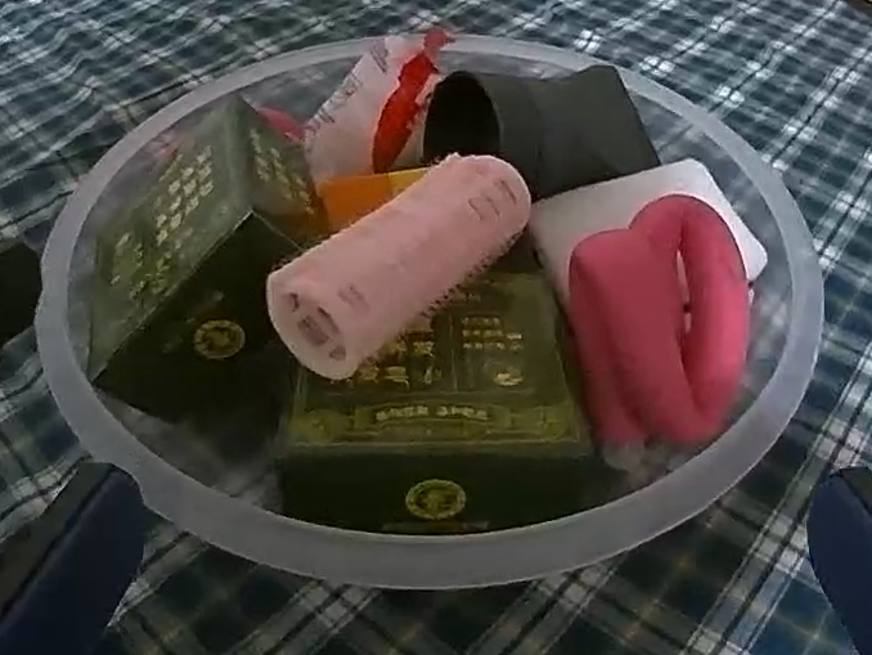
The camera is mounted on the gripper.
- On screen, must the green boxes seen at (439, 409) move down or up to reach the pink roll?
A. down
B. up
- B
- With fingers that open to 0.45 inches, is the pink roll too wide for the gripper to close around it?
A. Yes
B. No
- A
